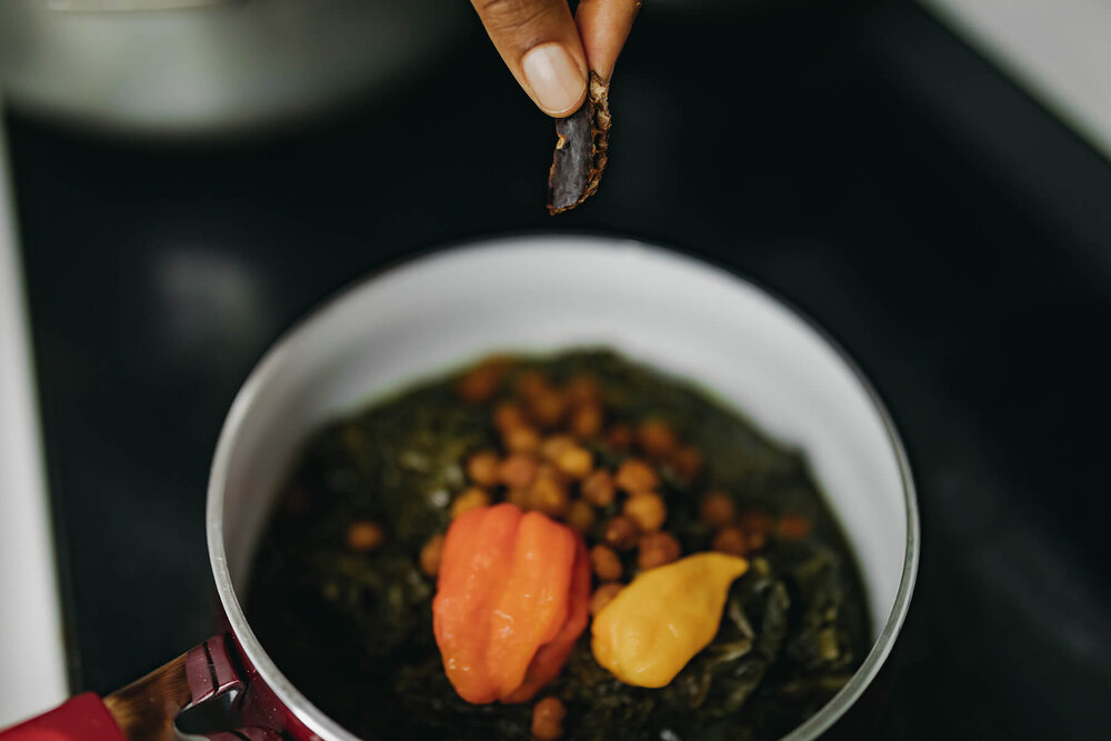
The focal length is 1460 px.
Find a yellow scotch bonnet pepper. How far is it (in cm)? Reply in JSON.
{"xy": [663, 618], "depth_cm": 34.0}
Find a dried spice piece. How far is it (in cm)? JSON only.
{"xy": [580, 150], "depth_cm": 34.2}
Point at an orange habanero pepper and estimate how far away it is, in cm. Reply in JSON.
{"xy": [508, 601], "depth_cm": 33.9}
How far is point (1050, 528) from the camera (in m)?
0.390
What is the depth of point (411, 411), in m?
0.414
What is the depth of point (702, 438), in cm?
40.6
